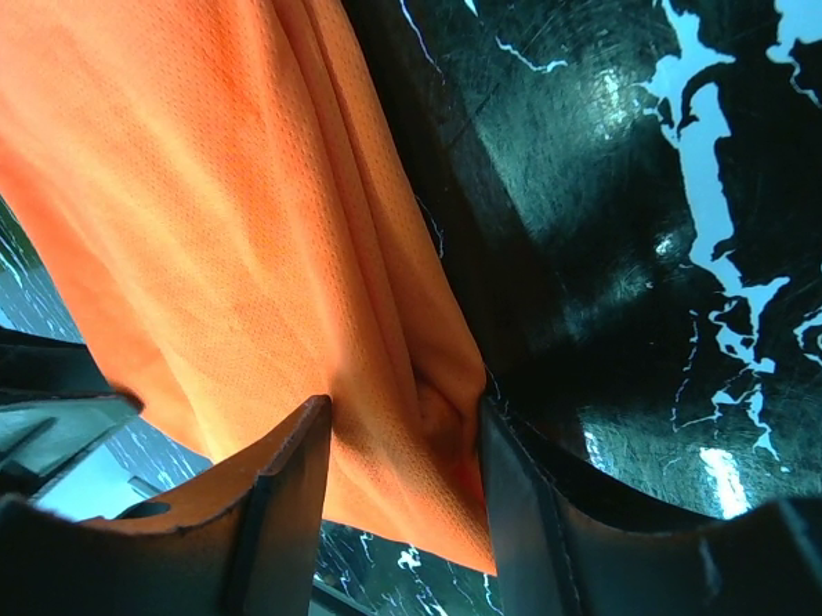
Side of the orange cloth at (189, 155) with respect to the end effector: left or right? left
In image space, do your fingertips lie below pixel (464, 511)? no
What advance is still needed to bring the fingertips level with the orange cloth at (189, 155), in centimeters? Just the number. 3.8
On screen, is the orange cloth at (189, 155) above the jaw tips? yes
